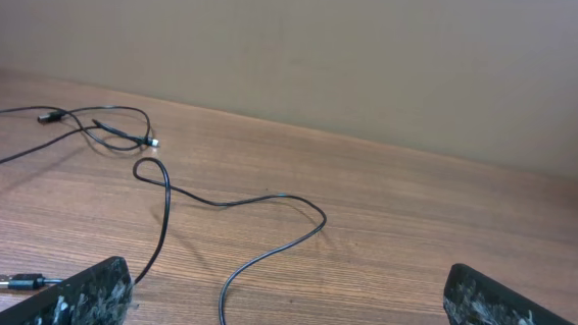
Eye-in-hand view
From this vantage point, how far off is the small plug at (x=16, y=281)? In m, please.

0.250 m

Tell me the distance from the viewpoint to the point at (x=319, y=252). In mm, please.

356 mm

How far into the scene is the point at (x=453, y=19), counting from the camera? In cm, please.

54.7 cm

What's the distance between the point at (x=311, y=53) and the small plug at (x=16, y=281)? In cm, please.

49.4 cm

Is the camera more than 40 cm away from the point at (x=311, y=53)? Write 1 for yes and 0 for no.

1

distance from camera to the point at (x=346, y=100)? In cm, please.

61.8 cm

